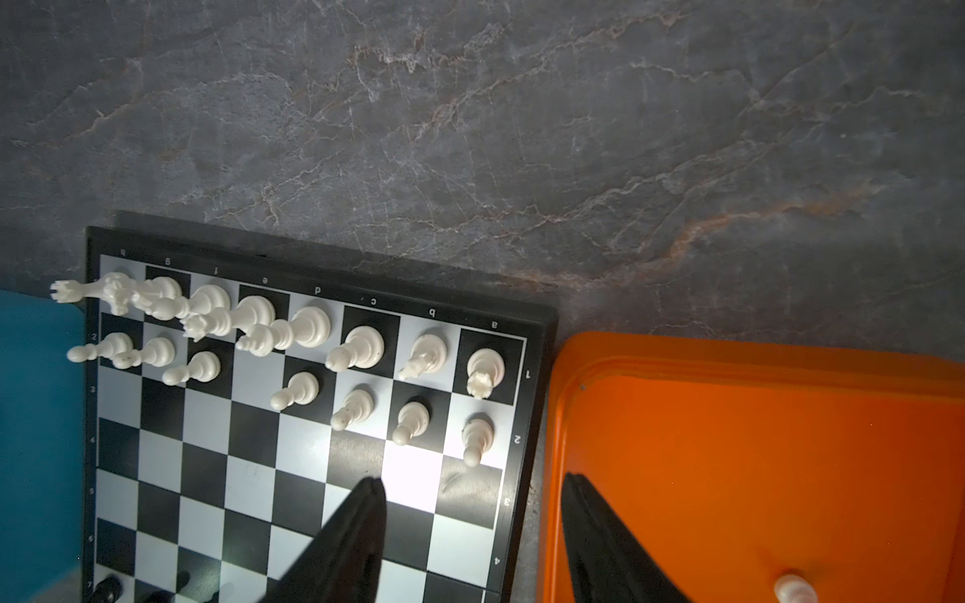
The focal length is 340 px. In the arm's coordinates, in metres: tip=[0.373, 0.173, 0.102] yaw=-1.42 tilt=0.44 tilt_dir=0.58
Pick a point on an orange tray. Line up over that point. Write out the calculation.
Orange tray: pixel (731, 418)
Where the gripper would land: (497, 398)
Offset right in the picture ≈ 0.111 m
Offset up in the picture ≈ -0.009 m
Picture right, in the arm's axes = (cos(yaw), sin(yaw)) = (cos(-1.42), sin(-1.42)) = (0.150, -0.989)
Picture up, in the arm's axes = (-sin(yaw), cos(yaw)) = (0.989, 0.150)
Move = offset right × picture right + offset up × picture up = 0.111 × (0.150, -0.989) + (-0.009) × (0.989, 0.150) = (0.008, -0.111) m
Target = tip + move = (0.373, 0.173) + (0.008, -0.111) = (0.381, 0.062) m
Distance to move = √(0.008² + (-0.111)²) = 0.111 m
Lined up before the move (within 0.02 m)? 0.111 ≥ 0.02, so no
